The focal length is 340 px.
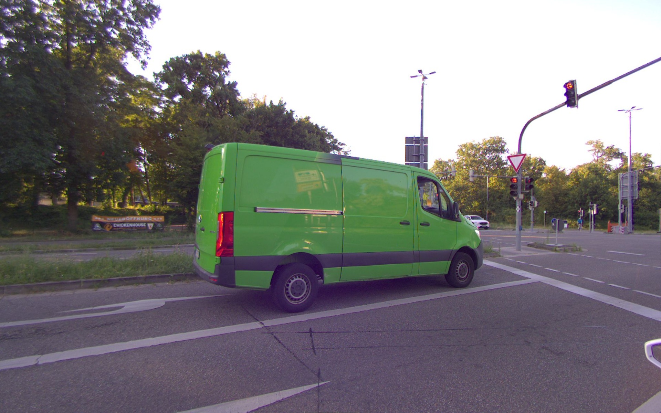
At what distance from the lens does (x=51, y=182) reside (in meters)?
20.2

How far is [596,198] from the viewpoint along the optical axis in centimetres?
5669

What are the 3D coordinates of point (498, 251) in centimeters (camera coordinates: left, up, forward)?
(-644, -157, 1321)

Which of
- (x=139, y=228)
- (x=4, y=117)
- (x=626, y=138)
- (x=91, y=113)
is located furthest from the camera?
(x=626, y=138)

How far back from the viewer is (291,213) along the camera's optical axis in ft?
16.0

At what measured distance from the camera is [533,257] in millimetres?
11153

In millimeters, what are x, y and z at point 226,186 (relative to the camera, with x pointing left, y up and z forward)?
(1409, 284, 4480)

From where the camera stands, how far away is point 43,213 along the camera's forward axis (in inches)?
1140

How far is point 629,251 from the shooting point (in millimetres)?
13568

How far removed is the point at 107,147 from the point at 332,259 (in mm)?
20425

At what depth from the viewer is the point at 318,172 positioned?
5190 millimetres

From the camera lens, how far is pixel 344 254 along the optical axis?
17.4 ft

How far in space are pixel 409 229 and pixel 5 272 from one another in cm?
721

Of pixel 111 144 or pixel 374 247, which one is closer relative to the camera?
pixel 374 247

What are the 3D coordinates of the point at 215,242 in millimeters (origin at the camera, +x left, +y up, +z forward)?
(1533, -425, 4421)

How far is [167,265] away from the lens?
7221 mm

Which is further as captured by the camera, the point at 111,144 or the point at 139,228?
the point at 139,228

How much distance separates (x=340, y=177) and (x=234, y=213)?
69.7 inches

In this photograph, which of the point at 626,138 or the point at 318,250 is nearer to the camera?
the point at 318,250

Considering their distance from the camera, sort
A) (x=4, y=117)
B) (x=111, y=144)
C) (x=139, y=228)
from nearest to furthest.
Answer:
(x=4, y=117)
(x=111, y=144)
(x=139, y=228)

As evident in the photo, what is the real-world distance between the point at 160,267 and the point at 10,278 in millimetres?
2281

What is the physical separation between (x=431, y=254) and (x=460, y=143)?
79.4m

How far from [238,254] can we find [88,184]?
66.6 feet
